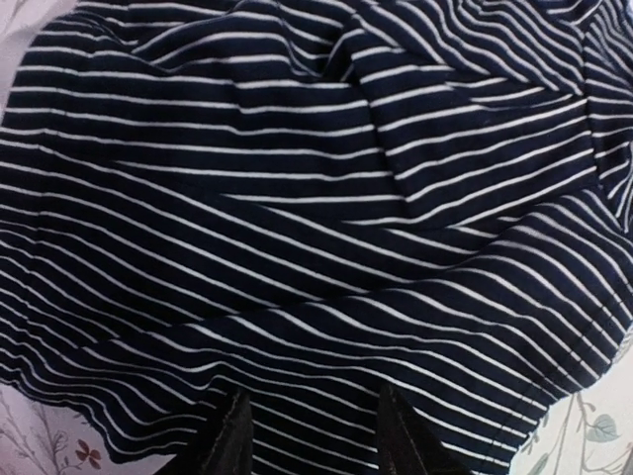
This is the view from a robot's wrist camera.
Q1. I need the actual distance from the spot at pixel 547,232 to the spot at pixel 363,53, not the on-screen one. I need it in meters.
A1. About 0.075 meters, straight-line.

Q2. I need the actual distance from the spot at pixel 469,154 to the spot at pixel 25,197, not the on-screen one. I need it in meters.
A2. About 0.137 meters, straight-line.

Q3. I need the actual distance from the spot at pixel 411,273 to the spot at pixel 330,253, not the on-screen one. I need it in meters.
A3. About 0.023 meters, straight-line.

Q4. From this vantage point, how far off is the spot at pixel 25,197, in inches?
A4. Somewhere near 3.1 inches.

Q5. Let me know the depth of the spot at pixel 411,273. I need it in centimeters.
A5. That's 9.1 centimeters.

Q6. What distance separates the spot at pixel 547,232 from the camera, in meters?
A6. I'd say 0.085 meters.

